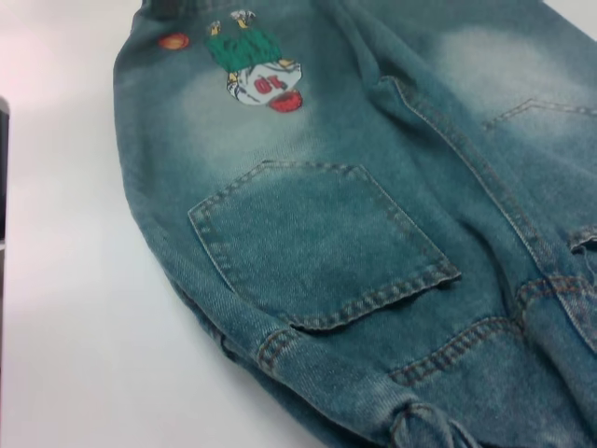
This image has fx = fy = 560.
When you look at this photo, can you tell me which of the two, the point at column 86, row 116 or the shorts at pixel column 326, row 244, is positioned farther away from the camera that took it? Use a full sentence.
Of the point at column 86, row 116 and the shorts at pixel column 326, row 244, the more distant from the viewpoint is the point at column 86, row 116.
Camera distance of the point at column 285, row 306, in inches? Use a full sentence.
The range from the camera to the point at column 285, row 306 is 12.0in.
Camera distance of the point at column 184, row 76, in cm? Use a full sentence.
From the lens, the point at column 184, row 76 is about 47.5cm away.
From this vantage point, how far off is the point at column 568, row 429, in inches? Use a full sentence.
The point at column 568, row 429 has a depth from the camera of 9.9in.
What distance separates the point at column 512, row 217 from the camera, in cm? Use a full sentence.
The distance between the lens and the point at column 512, row 217 is 32.3cm.
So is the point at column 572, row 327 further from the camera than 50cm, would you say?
No.
